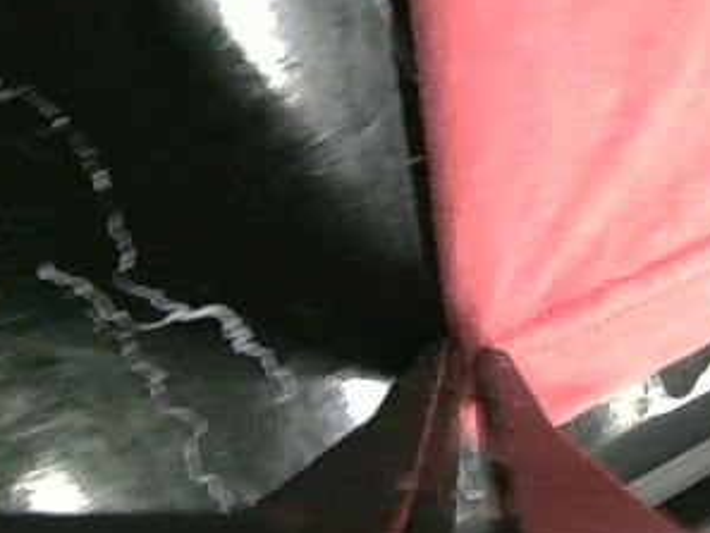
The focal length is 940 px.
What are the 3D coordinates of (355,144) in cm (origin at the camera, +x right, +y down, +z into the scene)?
(0.0, -1.6, 12.7)

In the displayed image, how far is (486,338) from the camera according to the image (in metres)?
0.145

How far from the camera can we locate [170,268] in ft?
0.413

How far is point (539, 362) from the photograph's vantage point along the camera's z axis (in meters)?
0.151

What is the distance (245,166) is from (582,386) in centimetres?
7.2

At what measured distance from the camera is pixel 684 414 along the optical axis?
0.616ft

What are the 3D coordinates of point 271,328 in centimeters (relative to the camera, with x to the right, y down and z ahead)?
(-1.2, 0.9, 13.7)

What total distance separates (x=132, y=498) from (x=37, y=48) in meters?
0.068

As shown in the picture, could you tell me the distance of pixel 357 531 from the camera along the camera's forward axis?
7.9 cm

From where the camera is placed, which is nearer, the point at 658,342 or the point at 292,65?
the point at 292,65

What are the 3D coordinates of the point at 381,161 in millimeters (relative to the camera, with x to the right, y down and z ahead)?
(4, -15, 129)

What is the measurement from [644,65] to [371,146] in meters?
0.042

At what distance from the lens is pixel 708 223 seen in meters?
0.152

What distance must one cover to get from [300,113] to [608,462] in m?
0.059

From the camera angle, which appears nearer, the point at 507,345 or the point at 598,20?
the point at 598,20

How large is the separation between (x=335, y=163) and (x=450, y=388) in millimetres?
42

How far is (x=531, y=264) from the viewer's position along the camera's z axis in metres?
0.141

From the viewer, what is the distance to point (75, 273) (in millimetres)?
122

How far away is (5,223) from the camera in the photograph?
11.5 cm

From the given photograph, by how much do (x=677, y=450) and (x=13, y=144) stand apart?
0.146m

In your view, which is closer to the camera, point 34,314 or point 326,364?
point 34,314
